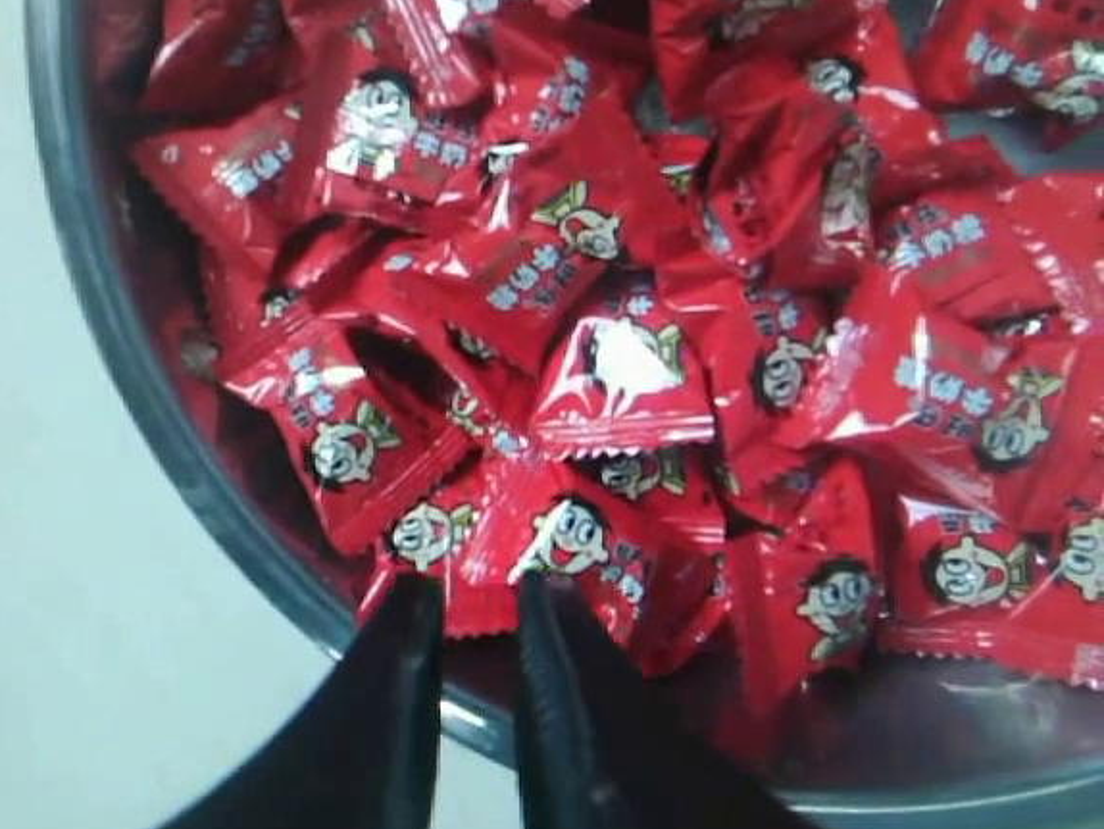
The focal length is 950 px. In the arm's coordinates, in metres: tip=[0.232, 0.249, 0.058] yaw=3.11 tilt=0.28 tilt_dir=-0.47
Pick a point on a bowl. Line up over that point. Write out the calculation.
Bowl: at (918, 749)
Where the gripper would land: (530, 540)
Offset right in the picture ≈ 0.062 m
Offset up in the picture ≈ -0.032 m
Picture right, in the arm's axes = (cos(yaw), sin(yaw)) = (cos(3.11), sin(3.11)) = (-1.000, 0.032)
Picture up, in the arm's axes = (-sin(yaw), cos(yaw)) = (-0.032, -1.000)
Move = offset right × picture right + offset up × picture up = 0.062 × (-1.000, 0.032) + (-0.032) × (-0.032, -1.000) = (-0.061, 0.034) m
New position = tip + move = (0.232, 0.249) + (-0.061, 0.034) = (0.171, 0.283) m
Length of the move = √((-0.061)² + 0.034²) = 0.070 m
Lined up already (within 0.02 m)? 0.070 ≥ 0.02, so no
